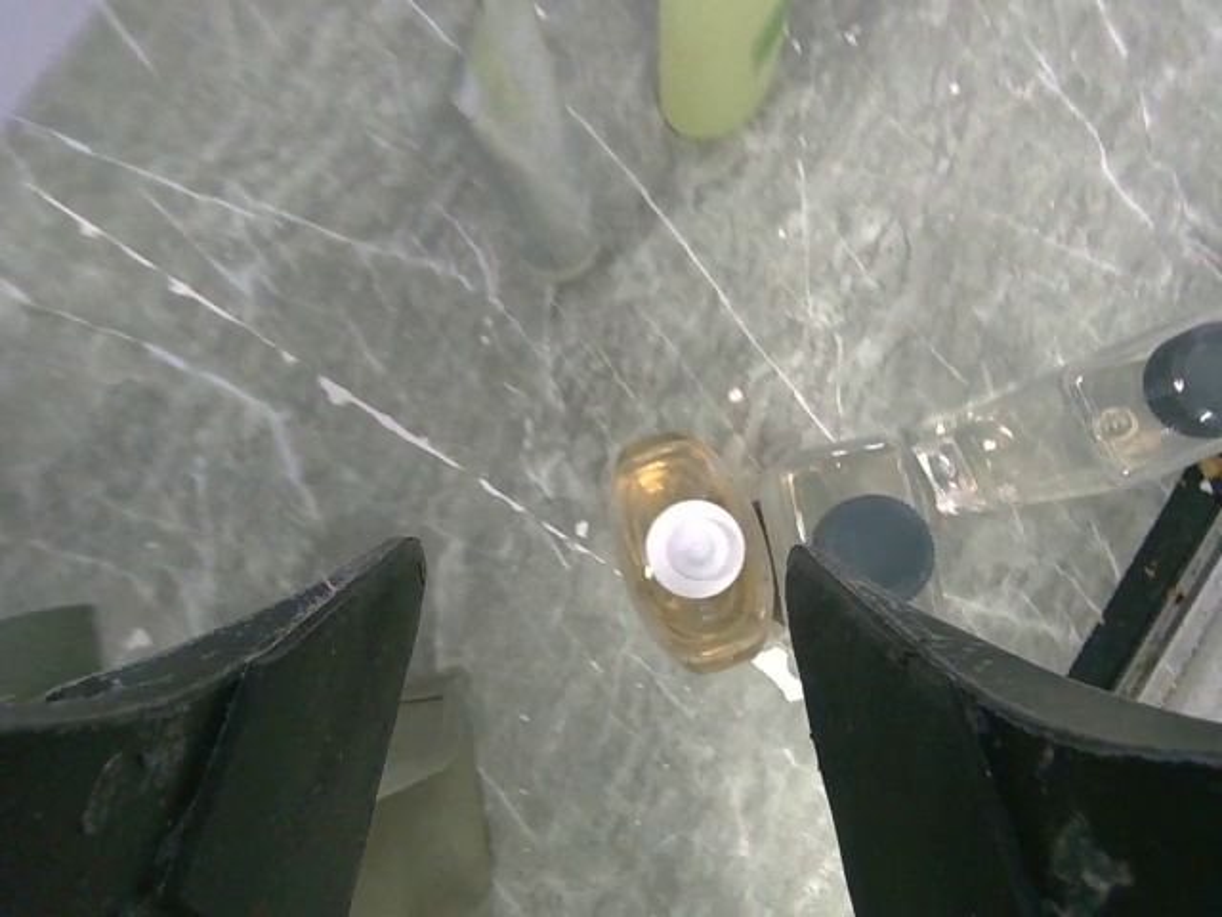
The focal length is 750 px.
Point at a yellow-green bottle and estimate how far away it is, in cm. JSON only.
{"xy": [718, 46], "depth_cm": 35.8}
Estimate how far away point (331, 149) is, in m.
0.452
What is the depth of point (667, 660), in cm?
40.0
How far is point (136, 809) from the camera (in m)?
0.061
